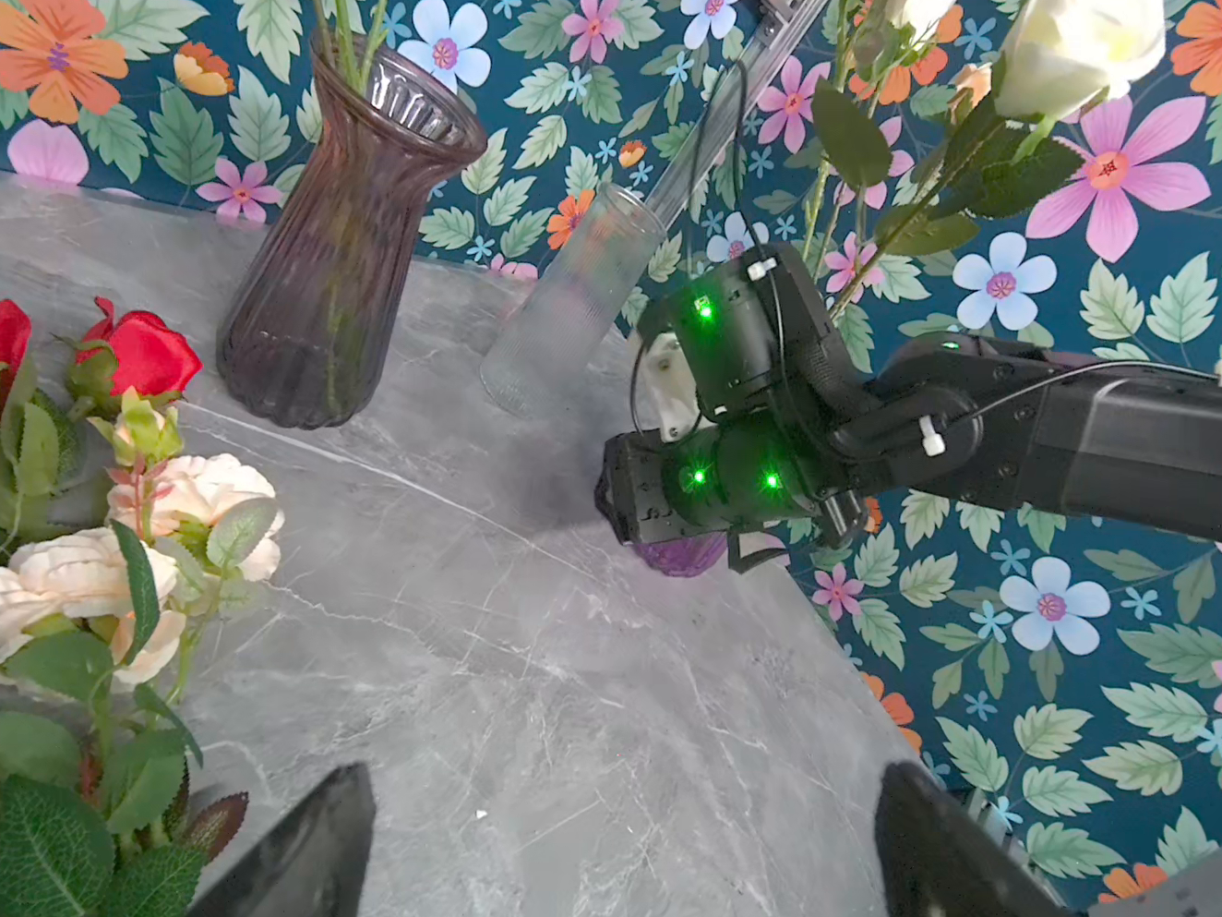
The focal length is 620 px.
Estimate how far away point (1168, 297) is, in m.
0.534
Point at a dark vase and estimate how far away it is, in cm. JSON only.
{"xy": [313, 311], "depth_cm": 37.4}
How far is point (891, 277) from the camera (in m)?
0.679
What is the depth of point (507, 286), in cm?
73.0
